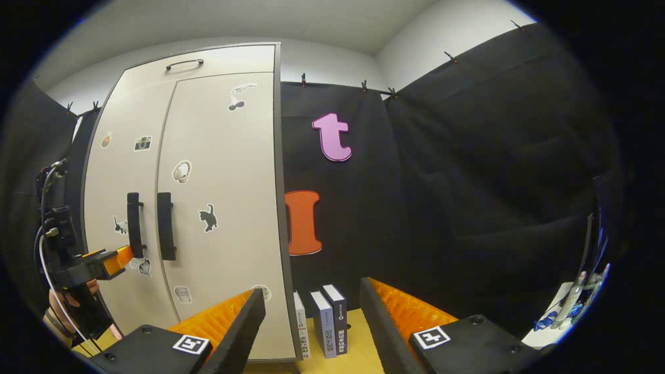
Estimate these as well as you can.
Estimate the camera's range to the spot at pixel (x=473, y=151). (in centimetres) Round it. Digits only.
81
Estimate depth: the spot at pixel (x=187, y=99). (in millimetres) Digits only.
357
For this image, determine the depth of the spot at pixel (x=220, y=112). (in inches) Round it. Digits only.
15
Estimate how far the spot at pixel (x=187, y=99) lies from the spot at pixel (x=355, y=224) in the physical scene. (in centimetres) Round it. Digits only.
90
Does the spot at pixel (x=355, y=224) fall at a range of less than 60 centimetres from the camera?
Nope.
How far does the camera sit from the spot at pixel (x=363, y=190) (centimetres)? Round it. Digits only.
107
